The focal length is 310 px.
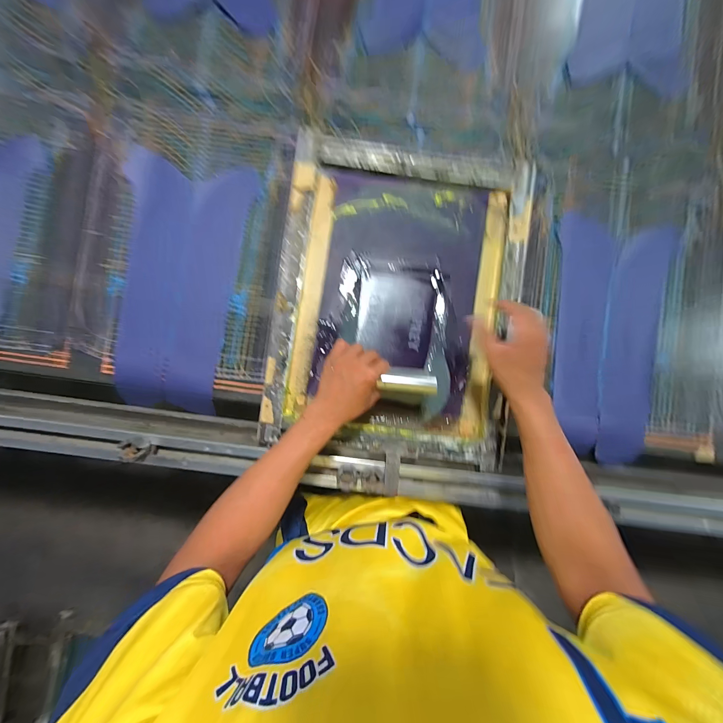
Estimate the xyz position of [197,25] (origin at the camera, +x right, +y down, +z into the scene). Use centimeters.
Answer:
(-30.4, -62.3, 56.8)

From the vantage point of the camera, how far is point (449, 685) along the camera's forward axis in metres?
0.187

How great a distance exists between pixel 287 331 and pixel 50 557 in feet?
5.739

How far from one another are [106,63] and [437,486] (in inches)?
38.37

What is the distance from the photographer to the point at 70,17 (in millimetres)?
569

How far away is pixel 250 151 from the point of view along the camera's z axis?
0.566 m

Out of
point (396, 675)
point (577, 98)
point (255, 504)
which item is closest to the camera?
point (396, 675)

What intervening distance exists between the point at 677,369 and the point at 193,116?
3.306 ft

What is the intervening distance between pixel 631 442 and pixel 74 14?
1.298m

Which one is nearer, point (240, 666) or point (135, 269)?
point (240, 666)

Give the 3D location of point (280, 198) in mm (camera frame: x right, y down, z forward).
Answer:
(-149, -301, 563)

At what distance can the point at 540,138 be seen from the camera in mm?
574

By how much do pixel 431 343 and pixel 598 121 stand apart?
52.1 cm

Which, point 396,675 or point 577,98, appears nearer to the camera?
point 396,675

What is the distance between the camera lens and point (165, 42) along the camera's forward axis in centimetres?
56.9

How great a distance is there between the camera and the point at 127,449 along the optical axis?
1.644 ft

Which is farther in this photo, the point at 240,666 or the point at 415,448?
the point at 415,448

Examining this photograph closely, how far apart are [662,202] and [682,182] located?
0.061m

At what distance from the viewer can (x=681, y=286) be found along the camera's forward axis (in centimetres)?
56.1

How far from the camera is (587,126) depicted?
0.571 metres

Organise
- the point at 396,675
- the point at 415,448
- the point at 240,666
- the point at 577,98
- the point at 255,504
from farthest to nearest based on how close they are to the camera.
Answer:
the point at 577,98 → the point at 415,448 → the point at 255,504 → the point at 240,666 → the point at 396,675

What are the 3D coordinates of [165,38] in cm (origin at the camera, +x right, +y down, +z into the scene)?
(-36.4, -60.1, 56.9)

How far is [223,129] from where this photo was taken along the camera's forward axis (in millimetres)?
567
